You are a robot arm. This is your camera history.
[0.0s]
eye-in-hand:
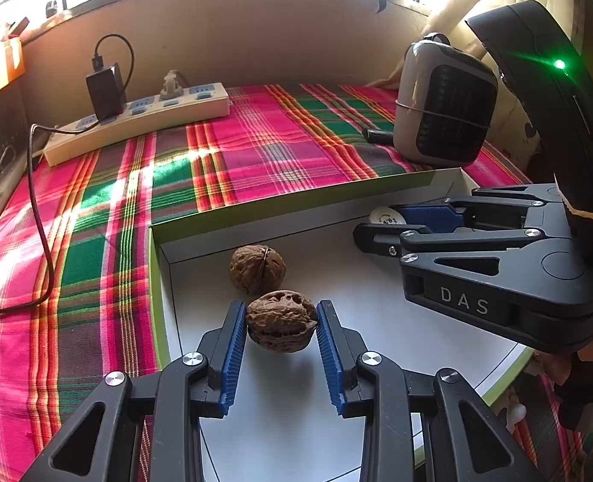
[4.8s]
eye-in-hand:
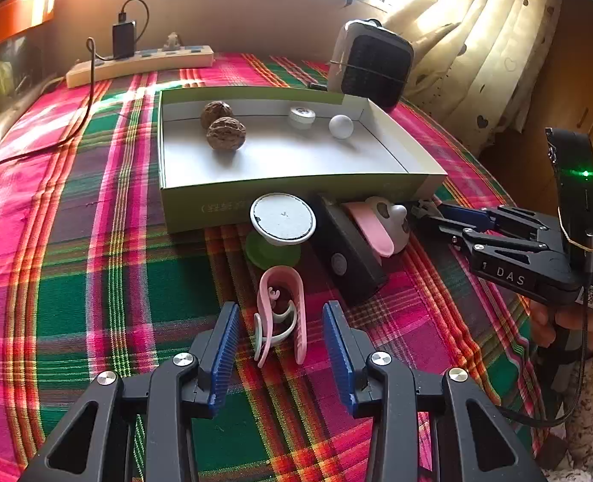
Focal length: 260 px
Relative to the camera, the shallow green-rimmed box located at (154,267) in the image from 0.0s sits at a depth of 11.4 cm.
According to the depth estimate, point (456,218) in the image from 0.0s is 13.7 cm from the camera.
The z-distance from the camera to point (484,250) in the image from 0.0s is 8.5 cm.
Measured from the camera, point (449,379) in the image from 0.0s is 6.4 cm away.
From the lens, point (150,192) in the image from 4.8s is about 16.1 cm away.
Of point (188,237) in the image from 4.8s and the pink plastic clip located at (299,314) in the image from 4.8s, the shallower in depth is the pink plastic clip located at (299,314) in the image from 4.8s.
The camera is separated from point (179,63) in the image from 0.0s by 33.9 cm.
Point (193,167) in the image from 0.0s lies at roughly 21.3 cm from the camera.
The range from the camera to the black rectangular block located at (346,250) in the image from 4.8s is 14.1 cm.
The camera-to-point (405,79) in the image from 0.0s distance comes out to 20.1 cm.
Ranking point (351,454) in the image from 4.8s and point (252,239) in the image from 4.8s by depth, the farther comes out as point (252,239) in the image from 4.8s.
